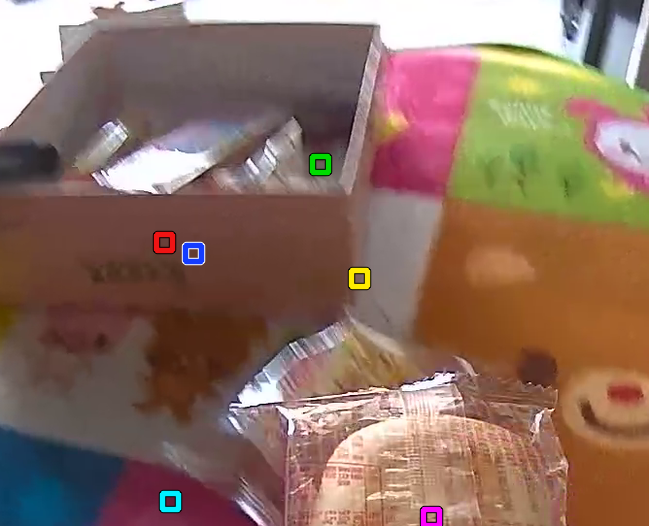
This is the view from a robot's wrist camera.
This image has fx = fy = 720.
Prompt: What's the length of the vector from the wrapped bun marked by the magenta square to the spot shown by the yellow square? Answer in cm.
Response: 24

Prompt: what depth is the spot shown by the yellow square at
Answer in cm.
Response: 35

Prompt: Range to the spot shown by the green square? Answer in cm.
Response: 43

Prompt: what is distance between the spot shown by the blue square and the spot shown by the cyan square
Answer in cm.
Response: 11

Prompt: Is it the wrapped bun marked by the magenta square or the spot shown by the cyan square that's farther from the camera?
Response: spot shown by the cyan square

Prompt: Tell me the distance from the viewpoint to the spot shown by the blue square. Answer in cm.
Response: 32

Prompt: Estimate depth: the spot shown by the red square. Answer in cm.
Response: 31

